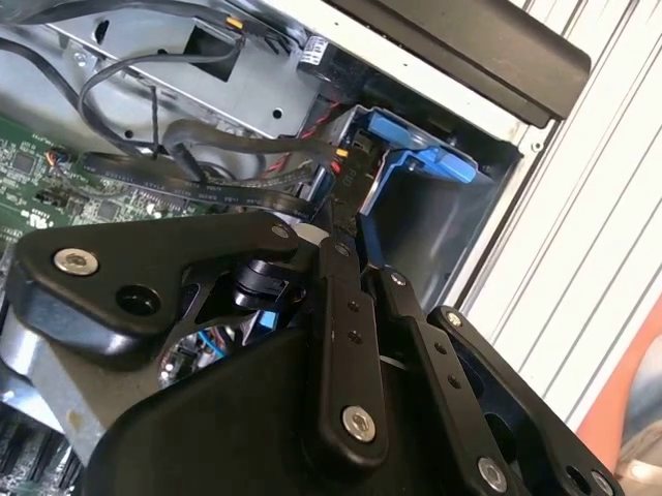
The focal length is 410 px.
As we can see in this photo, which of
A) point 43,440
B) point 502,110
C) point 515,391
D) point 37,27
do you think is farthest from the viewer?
point 43,440

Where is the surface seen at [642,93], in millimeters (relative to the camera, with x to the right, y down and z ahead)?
(266, -131, 344)

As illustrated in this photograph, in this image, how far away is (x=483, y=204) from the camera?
17.8cm

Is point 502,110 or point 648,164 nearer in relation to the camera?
point 502,110

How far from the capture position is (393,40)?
0.145m

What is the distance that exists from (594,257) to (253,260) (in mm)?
376

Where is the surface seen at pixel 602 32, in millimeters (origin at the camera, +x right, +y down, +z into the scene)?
(222, -175, 330)

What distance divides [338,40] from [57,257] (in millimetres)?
115

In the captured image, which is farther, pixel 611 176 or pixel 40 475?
pixel 611 176

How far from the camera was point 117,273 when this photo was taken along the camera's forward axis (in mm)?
72

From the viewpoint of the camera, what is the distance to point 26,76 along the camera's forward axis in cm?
26.7

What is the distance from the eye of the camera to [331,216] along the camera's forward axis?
5.66 inches

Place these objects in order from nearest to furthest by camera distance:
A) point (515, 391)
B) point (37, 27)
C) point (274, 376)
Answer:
1. point (274, 376)
2. point (515, 391)
3. point (37, 27)

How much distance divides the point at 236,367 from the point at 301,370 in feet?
0.045

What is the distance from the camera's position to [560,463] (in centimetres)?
7.9

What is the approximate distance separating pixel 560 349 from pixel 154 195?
1.252 feet

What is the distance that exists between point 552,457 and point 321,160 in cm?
12.4

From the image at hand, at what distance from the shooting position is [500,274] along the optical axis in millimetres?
362

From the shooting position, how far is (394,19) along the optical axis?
0.142m

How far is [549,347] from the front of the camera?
0.385 meters

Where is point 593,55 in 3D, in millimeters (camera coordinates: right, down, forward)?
(216, -158, 333)

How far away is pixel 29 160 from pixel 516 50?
293 millimetres

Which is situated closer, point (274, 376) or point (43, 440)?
point (274, 376)
